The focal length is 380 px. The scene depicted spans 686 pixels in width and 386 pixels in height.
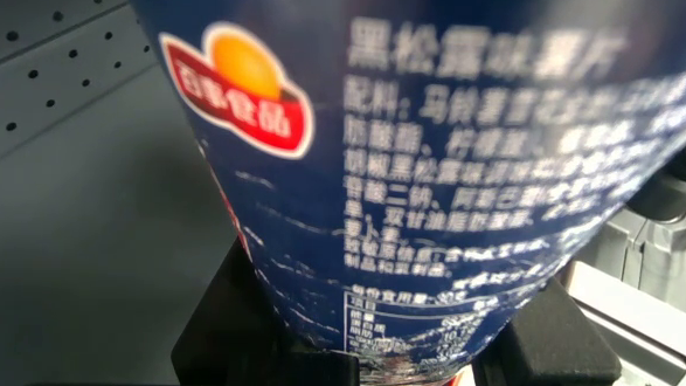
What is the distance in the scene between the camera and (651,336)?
413mm

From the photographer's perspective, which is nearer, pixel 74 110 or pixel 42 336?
pixel 42 336

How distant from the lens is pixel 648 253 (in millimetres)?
480

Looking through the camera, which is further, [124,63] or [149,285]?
[124,63]

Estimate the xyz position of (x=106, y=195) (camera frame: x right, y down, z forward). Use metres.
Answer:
(-0.151, 0.002, 0.241)

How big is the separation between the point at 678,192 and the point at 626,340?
19.3 cm

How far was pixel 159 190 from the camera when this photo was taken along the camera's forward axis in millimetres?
254

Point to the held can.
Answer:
(435, 177)

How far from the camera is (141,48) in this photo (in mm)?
272

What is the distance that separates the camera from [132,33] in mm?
257

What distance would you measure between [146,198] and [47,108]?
3.14 inches

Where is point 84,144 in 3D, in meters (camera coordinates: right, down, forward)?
(-0.167, -0.031, 0.244)

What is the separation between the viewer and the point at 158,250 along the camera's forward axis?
23.1cm

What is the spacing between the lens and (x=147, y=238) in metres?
0.235

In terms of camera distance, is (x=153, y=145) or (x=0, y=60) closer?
(x=0, y=60)

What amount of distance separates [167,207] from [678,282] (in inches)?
22.52

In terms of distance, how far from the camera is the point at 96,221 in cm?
23.4

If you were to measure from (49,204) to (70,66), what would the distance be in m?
0.085
